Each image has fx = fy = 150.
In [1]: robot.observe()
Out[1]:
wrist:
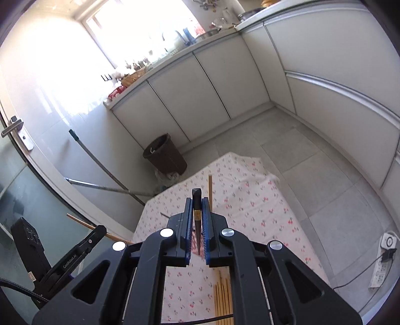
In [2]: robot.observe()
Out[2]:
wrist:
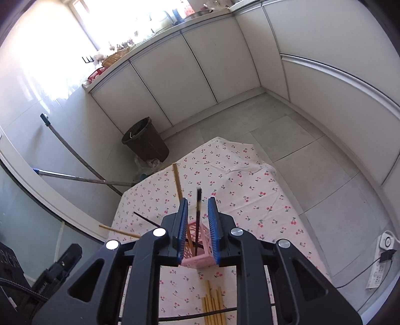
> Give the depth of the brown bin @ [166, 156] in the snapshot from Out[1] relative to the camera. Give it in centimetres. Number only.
109.9
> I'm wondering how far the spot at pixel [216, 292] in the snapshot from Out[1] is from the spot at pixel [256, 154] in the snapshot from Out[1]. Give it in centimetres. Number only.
84.0
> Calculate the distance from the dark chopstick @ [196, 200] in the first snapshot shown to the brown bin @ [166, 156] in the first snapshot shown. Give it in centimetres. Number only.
100.6
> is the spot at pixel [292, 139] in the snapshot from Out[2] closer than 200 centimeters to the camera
Yep.
